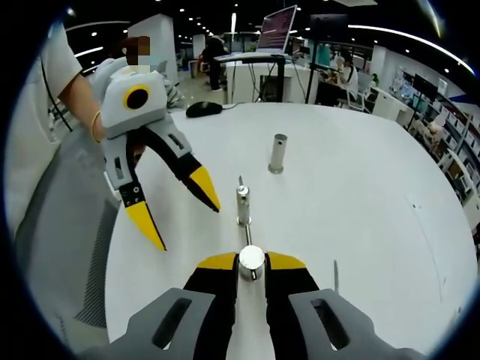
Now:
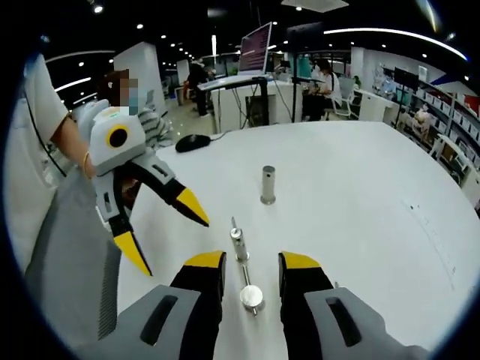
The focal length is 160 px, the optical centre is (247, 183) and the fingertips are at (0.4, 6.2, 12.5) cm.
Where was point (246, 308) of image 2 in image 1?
[243, 276]
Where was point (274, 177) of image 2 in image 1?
[285, 146]
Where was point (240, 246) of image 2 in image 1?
[244, 205]
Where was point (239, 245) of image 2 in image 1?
[244, 204]
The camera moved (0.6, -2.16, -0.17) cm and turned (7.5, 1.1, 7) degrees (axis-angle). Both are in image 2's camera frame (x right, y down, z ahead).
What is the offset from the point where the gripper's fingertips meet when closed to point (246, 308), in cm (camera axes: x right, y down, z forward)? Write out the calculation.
Same point in image 1: (243, 276)
Lens distortion: too large to triangulate
Depth by eye ≈ 14.2 cm
Right of the camera ≈ -0.1 cm
Down from the camera ≈ 14.4 cm
Offset = (right, down, depth) − fingertips = (-0.1, 14.4, 14.2) − (0.4, 6.2, 12.5) = (-0.5, 8.2, 1.7) cm
Between the fingers? no
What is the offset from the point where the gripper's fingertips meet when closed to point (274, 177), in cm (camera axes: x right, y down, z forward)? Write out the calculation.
Same point in image 1: (285, 146)
Lens distortion: too large to triangulate
Depth by eye ≈ 23.4 cm
Right of the camera = (x − centre x) × depth / focal length = (274 − 247) × 23.4 / 160 = 3.9 cm
Down from the camera = (y − centre y) × depth / focal length = (177 − 183) × 23.4 / 160 = -0.9 cm
Offset = (right, down, depth) − fingertips = (3.9, -0.9, 23.4) − (0.4, 6.2, 12.5) = (3.5, -7.1, 10.9) cm
Between the fingers? no
